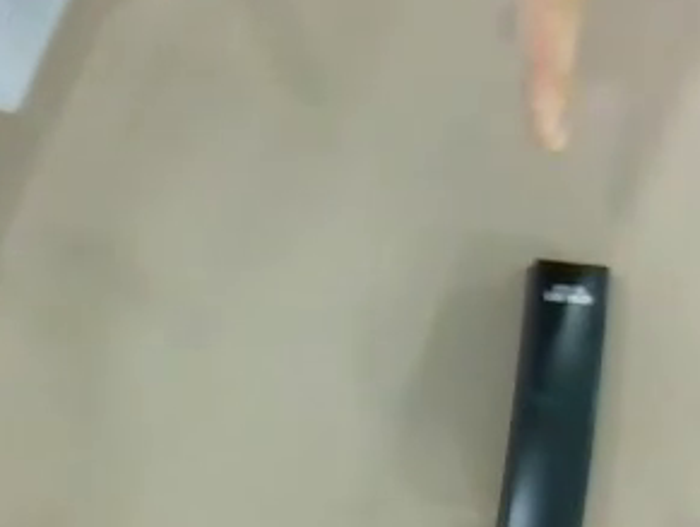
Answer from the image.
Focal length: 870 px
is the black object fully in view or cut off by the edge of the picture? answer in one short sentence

it's cut off by the bottom edge.

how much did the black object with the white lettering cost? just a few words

can't tell from the photo

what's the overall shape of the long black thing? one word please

rectangular

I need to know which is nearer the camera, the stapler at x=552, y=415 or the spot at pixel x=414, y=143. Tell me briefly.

I'd say the stapler at x=552, y=415.

